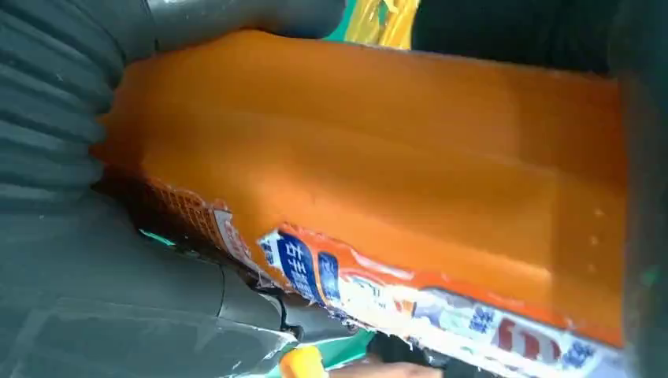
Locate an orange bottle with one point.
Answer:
[378, 158]

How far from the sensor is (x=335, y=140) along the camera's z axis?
0.234 feet
